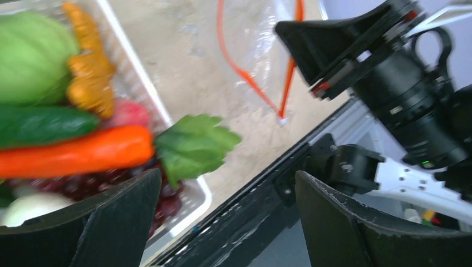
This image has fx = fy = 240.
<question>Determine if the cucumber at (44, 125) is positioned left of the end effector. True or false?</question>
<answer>True.</answer>
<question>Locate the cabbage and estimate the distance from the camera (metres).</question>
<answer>(27, 55), 0.207 metres</answer>
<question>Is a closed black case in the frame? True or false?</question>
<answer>False.</answer>
